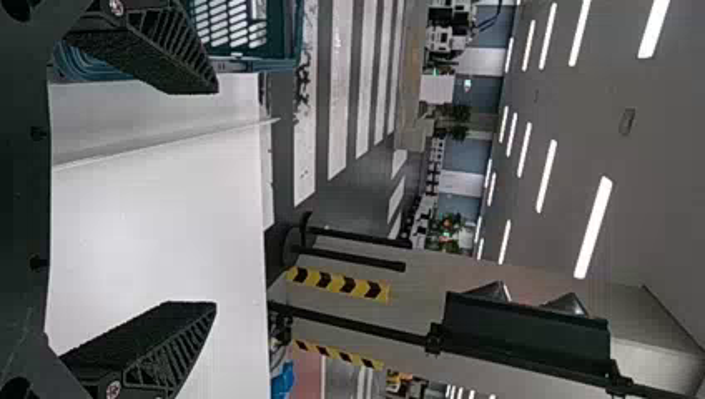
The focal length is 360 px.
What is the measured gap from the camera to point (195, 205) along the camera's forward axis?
1.753ft

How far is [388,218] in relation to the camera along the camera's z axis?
7135 millimetres

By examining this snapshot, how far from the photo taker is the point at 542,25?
8083 mm

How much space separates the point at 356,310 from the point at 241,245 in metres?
2.159

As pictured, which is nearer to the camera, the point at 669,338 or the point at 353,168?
the point at 669,338

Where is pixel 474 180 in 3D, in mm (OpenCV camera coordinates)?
(5051, -724, 14932)

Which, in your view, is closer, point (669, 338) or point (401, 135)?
point (669, 338)

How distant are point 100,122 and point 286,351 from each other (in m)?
2.787

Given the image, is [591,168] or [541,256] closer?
[591,168]

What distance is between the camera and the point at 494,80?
13.738m

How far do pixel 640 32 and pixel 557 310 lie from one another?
10.953 ft

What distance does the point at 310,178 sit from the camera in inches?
117.46

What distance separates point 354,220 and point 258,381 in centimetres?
380.5

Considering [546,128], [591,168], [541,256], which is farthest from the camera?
[546,128]

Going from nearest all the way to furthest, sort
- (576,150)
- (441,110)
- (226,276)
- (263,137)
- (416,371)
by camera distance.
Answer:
(226,276), (263,137), (416,371), (576,150), (441,110)

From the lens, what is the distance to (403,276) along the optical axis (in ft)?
9.184

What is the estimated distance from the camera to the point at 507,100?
1163.7 centimetres

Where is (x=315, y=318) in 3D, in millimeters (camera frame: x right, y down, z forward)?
(-193, 619, 1847)

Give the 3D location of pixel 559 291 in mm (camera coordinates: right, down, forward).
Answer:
(1548, 705, 2682)

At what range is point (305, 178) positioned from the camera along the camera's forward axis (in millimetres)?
2882

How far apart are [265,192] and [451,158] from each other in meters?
13.741

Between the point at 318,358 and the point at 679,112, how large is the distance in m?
3.396

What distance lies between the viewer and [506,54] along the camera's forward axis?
1336.8 centimetres
